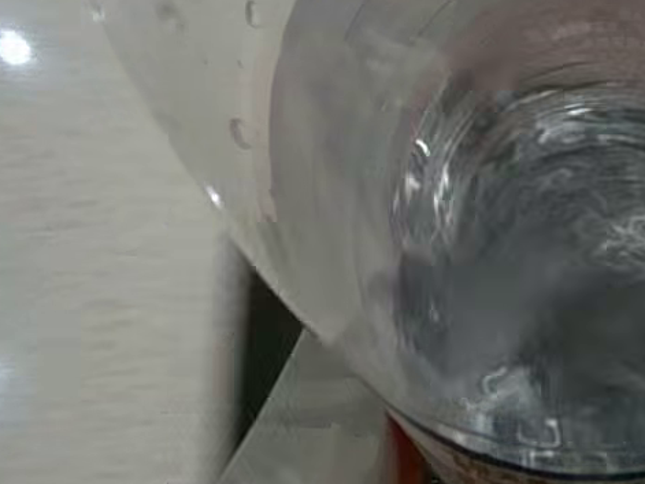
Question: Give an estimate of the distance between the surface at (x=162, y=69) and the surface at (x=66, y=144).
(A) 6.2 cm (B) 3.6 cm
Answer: B

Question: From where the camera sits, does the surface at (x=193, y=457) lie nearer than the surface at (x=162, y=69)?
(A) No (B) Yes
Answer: B

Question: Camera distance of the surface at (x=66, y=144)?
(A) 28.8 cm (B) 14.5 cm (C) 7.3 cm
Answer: A

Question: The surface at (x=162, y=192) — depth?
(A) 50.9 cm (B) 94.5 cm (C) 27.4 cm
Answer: C

